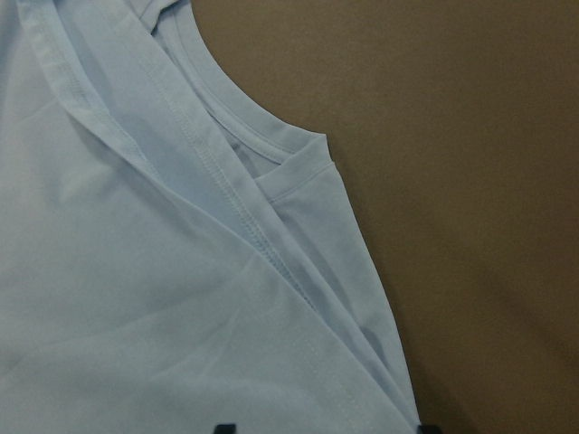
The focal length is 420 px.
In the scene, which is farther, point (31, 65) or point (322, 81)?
point (31, 65)

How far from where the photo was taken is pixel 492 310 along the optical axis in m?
0.194

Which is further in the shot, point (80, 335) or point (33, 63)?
point (33, 63)

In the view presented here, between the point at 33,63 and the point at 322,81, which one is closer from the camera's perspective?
the point at 322,81

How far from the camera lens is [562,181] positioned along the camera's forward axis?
20.3cm

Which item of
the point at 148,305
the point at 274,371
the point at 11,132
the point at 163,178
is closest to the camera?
the point at 274,371

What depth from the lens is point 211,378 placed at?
8.65 inches

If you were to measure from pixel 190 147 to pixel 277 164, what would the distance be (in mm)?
61

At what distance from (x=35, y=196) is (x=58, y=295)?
0.250 ft

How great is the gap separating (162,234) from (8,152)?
155mm

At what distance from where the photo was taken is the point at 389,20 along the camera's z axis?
256 mm

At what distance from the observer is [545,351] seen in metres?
0.184

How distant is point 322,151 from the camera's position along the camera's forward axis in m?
0.240

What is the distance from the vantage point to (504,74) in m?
0.227

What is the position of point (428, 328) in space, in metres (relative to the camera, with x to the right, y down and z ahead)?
(0.066, 0.054, 0.199)

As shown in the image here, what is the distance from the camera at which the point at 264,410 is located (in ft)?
0.682

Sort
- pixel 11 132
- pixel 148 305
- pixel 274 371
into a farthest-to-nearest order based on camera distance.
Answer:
pixel 11 132 > pixel 148 305 > pixel 274 371

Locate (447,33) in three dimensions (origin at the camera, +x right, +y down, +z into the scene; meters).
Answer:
(0.091, -0.106, 0.243)

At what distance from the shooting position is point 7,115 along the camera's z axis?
1.062 feet

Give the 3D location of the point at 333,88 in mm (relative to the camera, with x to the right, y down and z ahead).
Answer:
(26, -77, 252)

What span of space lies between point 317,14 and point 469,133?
4.98 inches

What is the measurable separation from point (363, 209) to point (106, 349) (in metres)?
0.167

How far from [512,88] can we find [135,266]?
236mm
